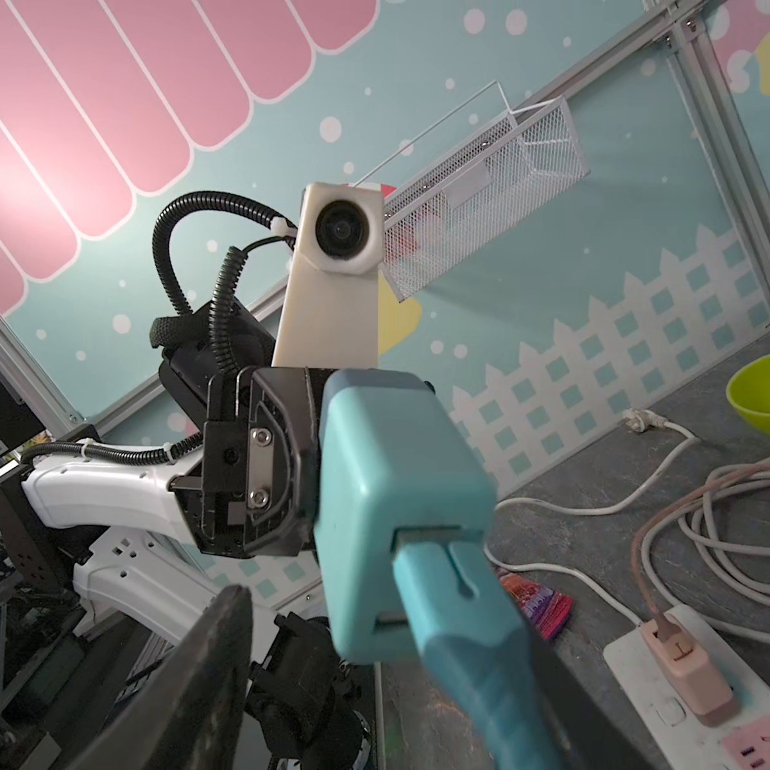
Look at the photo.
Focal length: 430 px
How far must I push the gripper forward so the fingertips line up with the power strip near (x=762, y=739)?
8.1 centimetres along the approach axis.
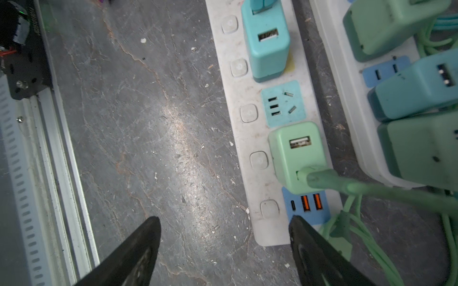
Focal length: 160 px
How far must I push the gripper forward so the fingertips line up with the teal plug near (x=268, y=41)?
6.0 centimetres along the approach axis.
